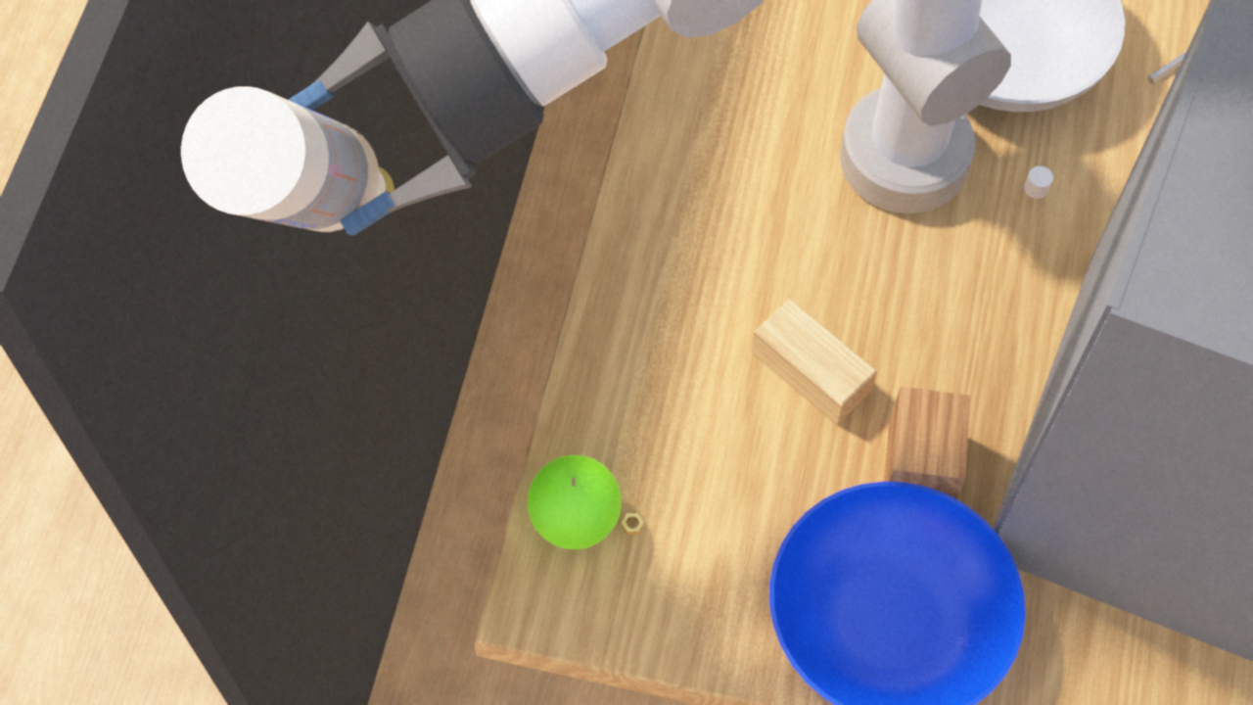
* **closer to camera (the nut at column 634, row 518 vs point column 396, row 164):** The nut at column 634, row 518.
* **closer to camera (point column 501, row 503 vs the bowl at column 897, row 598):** The bowl at column 897, row 598.
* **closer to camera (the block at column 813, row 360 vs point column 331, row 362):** The block at column 813, row 360.
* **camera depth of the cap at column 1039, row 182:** 1.3 m.
